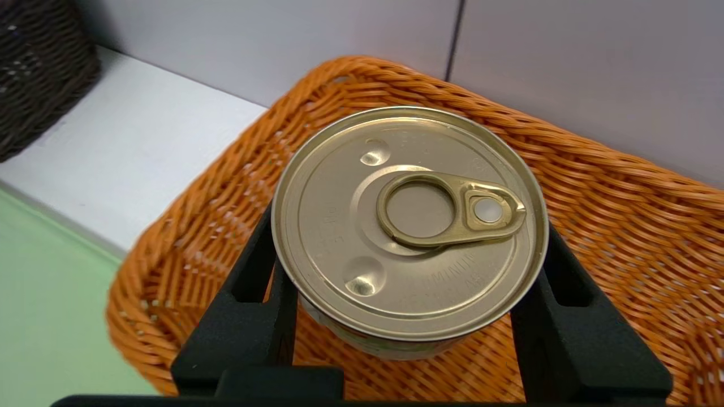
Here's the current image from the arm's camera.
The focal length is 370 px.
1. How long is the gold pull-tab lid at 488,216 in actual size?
4 cm
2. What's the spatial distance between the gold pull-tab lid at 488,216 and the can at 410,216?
2 cm
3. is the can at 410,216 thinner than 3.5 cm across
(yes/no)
no
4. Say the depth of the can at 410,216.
9 cm
